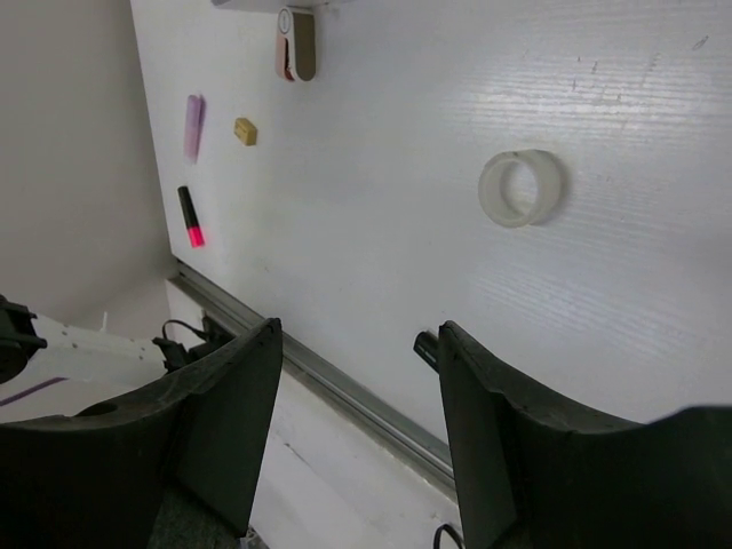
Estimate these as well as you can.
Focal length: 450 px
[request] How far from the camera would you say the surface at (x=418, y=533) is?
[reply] 50.5 centimeters.
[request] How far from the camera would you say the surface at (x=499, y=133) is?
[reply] 31.4 centimeters.
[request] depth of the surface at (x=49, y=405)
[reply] 87.2 centimeters.
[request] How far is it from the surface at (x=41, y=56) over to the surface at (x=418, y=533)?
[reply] 91.1 centimeters.
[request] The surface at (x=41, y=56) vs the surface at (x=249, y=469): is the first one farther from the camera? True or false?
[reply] True.
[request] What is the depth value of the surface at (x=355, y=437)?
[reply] 55.2 centimeters.
